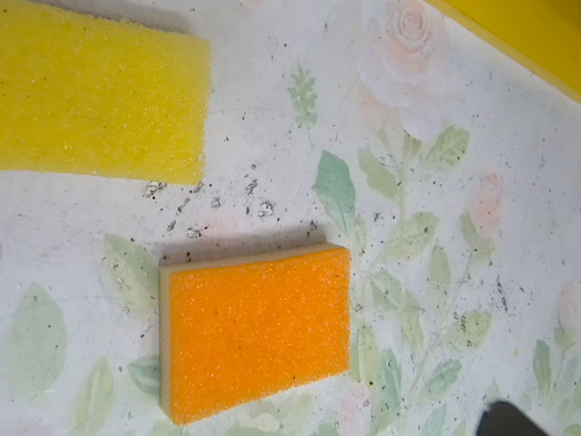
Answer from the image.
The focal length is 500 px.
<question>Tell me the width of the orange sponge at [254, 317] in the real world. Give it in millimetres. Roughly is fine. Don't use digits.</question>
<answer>seventy-one millimetres</answer>
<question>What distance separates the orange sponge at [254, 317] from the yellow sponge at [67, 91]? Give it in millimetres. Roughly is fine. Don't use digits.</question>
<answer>one hundred forty-four millimetres</answer>
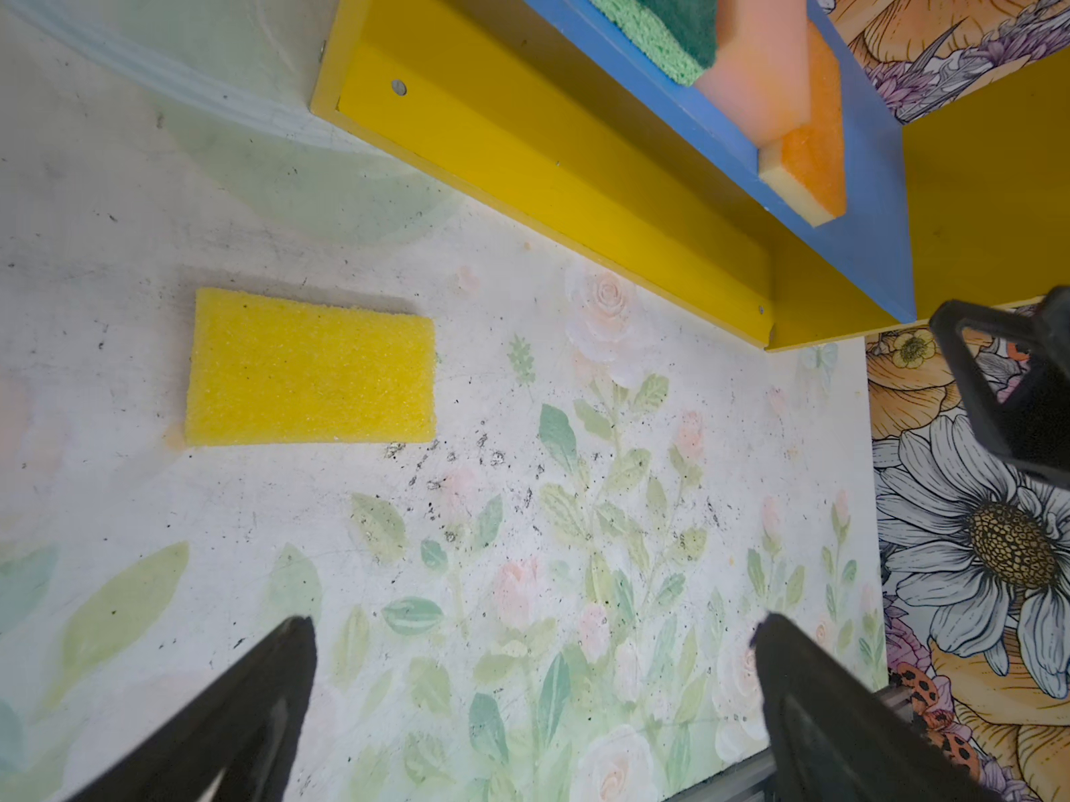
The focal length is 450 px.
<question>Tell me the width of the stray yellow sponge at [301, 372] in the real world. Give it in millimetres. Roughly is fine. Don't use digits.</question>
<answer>sixty-six millimetres</answer>
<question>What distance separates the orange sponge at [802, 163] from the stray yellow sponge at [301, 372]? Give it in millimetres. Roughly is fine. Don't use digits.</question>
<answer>two hundred ninety-nine millimetres</answer>
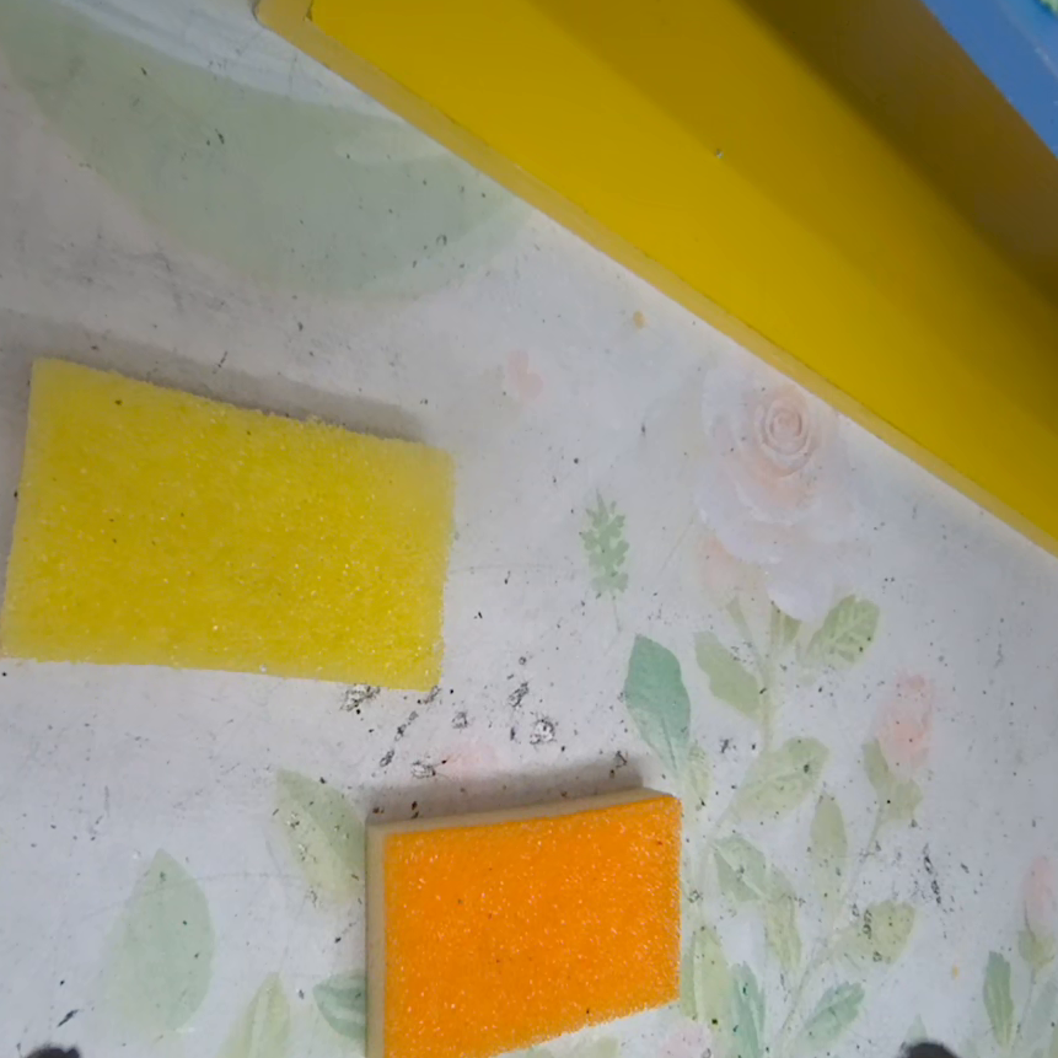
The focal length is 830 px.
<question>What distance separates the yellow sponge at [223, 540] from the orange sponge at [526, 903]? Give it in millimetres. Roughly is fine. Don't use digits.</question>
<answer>one hundred forty-two millimetres</answer>
